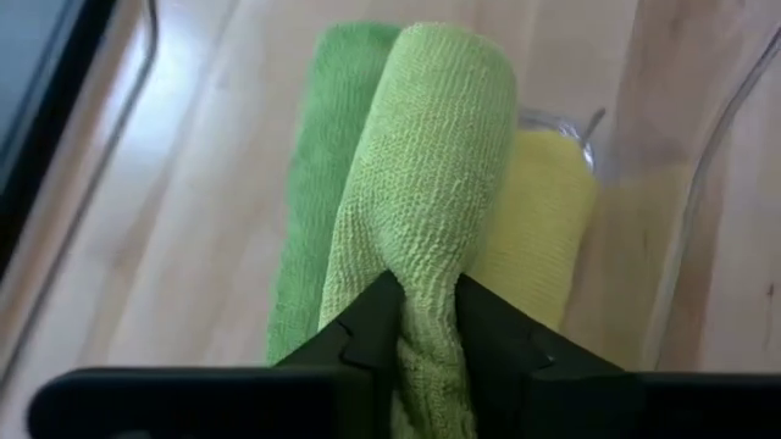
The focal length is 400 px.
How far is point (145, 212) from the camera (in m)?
0.229
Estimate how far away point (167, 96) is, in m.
0.245
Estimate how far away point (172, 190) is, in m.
0.228
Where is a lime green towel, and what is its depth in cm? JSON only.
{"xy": [427, 170], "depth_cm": 9.8}
